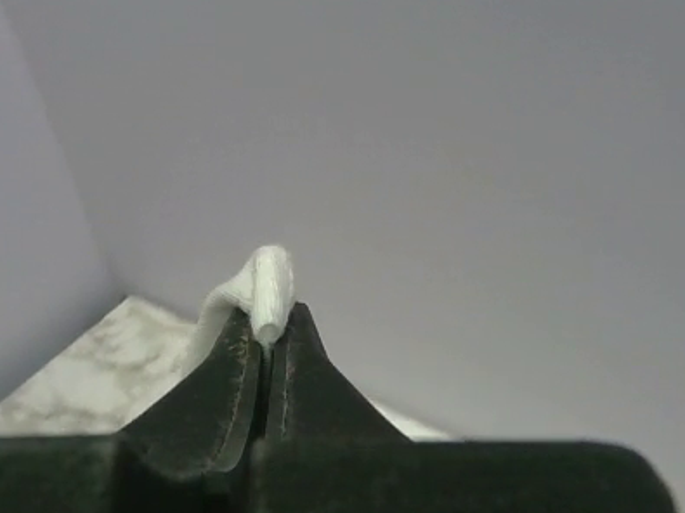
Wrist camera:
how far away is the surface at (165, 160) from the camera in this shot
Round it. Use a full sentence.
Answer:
The camera sees the surface at (165, 160) at a depth of 71 cm.
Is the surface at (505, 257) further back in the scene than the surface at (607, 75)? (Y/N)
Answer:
Y.
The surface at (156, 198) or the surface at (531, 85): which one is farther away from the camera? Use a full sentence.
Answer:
Looking at the surface at (156, 198) and the surface at (531, 85), the one further back is the surface at (156, 198).
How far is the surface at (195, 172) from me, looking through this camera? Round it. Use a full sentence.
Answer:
The surface at (195, 172) is at a depth of 70 cm.
